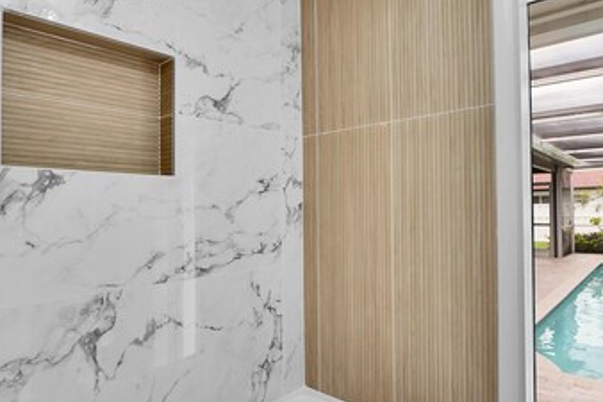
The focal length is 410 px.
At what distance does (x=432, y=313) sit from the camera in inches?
65.1

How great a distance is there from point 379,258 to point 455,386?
60cm

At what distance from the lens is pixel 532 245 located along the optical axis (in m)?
1.44

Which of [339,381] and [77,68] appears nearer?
[77,68]

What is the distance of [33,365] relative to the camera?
4.31 ft

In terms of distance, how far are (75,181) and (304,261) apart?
114cm

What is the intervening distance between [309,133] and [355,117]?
1.00ft

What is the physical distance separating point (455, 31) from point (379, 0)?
17.0 inches

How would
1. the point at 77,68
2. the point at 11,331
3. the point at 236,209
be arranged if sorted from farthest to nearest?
1. the point at 236,209
2. the point at 77,68
3. the point at 11,331

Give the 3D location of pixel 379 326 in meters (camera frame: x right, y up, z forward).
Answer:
(0.36, -0.57, 1.84)

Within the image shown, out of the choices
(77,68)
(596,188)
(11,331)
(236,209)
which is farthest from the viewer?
(596,188)

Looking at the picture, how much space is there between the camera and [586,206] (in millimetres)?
2386

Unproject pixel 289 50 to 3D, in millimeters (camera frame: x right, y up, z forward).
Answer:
(-47, 777, 2135)

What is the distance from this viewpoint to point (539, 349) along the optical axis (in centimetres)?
149

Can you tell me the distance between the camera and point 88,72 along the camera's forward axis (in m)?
1.57

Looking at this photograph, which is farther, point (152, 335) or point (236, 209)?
point (236, 209)

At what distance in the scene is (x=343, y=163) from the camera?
6.50 feet

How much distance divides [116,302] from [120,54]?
37.1 inches

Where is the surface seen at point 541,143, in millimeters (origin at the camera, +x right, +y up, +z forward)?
(1014, 238, 1650)

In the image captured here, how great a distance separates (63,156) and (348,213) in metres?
1.18

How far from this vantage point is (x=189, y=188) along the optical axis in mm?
1717

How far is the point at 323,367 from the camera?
207cm

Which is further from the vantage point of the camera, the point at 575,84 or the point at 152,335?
the point at 575,84
